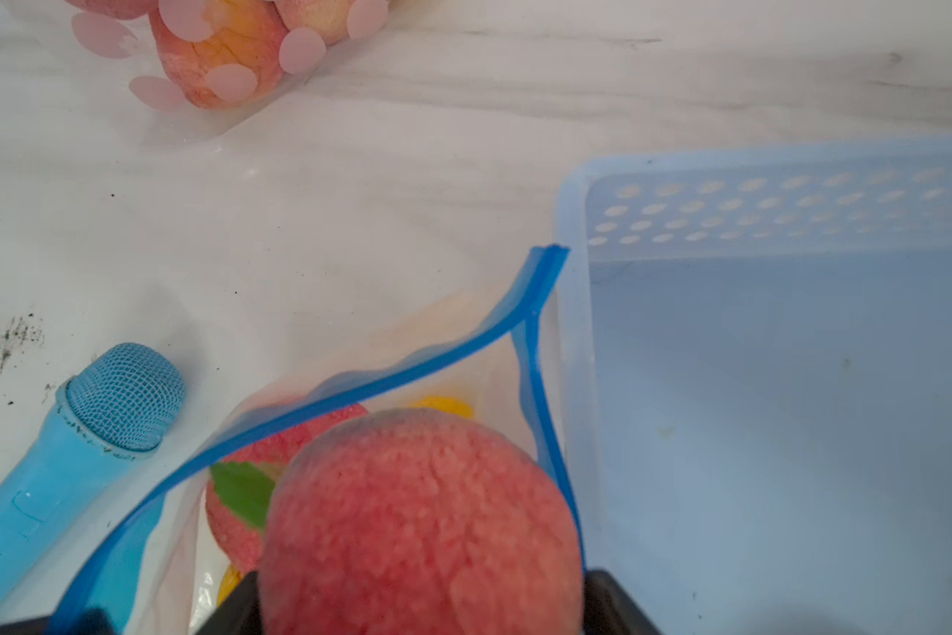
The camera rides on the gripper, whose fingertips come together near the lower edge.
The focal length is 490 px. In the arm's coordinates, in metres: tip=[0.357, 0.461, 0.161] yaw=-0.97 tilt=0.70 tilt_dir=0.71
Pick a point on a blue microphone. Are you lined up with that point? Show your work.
Blue microphone: at (72, 465)
Going straight down, the gripper lands at: (426, 604)
Offset right in the picture ≈ -0.161 m
Offset up in the picture ≈ 0.020 m
Picture right, in the arm's axes = (cos(yaw), sin(yaw)) = (cos(-0.97), sin(-0.97)) = (0.565, -0.825)
Picture up, in the arm's axes = (-sin(yaw), cos(yaw)) = (0.825, 0.565)
Move = offset right × picture right + offset up × picture up = -0.161 × (0.565, -0.825) + 0.020 × (0.825, 0.565) = (-0.074, 0.144) m
Goal = tip + move = (0.357, 0.461) + (-0.074, 0.144) = (0.283, 0.605) m
Length of the move = √((-0.074)² + 0.144²) = 0.162 m
Lined up (within 0.02 m)? 0.162 ≥ 0.02, so no
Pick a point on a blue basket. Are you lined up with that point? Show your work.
Blue basket: at (839, 435)
Going straight down, the gripper lands at: (426, 604)
Offset right in the picture ≈ 0.173 m
Offset up in the picture ≈ 0.034 m
Picture right, in the arm's axes = (cos(yaw), sin(yaw)) = (cos(-0.97), sin(-0.97)) = (0.565, -0.825)
Picture up, in the arm's axes = (-sin(yaw), cos(yaw)) = (0.825, 0.565)
Move = offset right × picture right + offset up × picture up = 0.173 × (0.565, -0.825) + 0.034 × (0.825, 0.565) = (0.126, -0.124) m
Goal = tip + move = (0.357, 0.461) + (0.126, -0.124) = (0.483, 0.337) m
Length of the move = √(0.126² + (-0.124)²) = 0.177 m
Lined up (within 0.02 m)? 0.177 ≥ 0.02, so no
